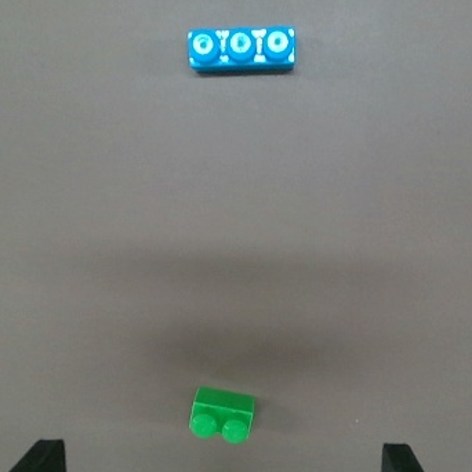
From this photo, how wide is the green two-stud brick seen at (225, 414)? Use a full sentence.
The green two-stud brick seen at (225, 414) has a width of 4.6cm.
Does the blue three-stud brick seen at (242, 48) or the green two-stud brick seen at (225, 414) sit farther from the camera? Use a full sentence.
Out of the blue three-stud brick seen at (242, 48) and the green two-stud brick seen at (225, 414), the one further from the camera is the green two-stud brick.
What would a ruler say the green two-stud brick seen at (225, 414) is, lengthwise? Use a full sentence.
At full length, the green two-stud brick seen at (225, 414) measures close to 6.5cm.
